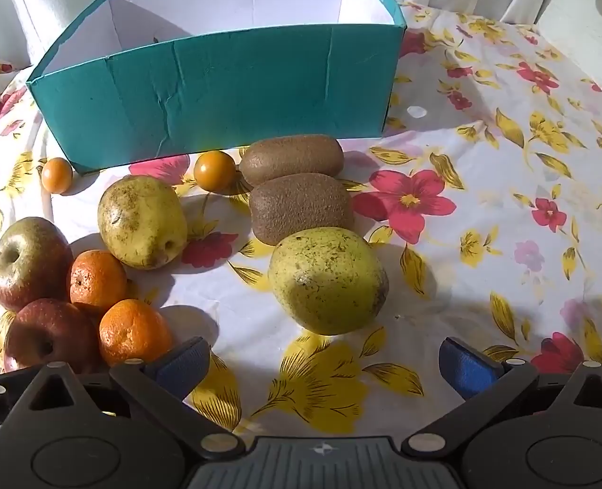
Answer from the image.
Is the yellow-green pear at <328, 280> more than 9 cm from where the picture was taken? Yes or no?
Yes
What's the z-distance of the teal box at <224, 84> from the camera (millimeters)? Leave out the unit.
220
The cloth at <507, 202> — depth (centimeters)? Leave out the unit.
25.9
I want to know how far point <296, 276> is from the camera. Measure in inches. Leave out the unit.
6.8
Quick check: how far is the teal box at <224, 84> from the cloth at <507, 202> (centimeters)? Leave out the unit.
24.1
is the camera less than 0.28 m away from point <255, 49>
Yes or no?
Yes
